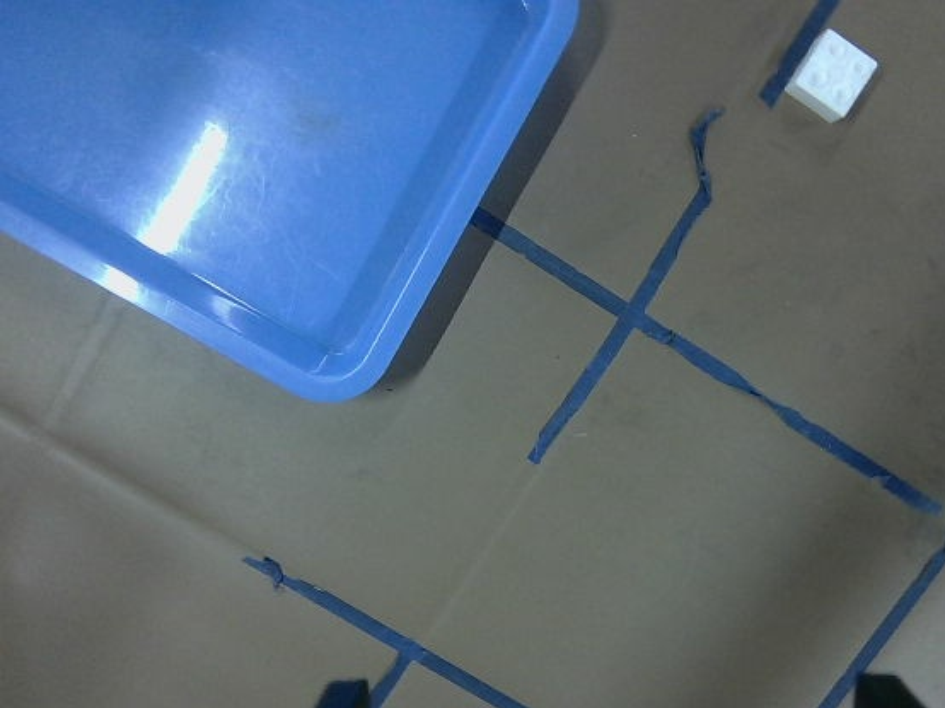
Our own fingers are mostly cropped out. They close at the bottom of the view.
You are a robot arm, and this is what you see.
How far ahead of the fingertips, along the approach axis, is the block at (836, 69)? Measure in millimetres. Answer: 264 millimetres more.
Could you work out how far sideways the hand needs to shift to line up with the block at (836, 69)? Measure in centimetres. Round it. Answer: 13 centimetres to the right, roughly.
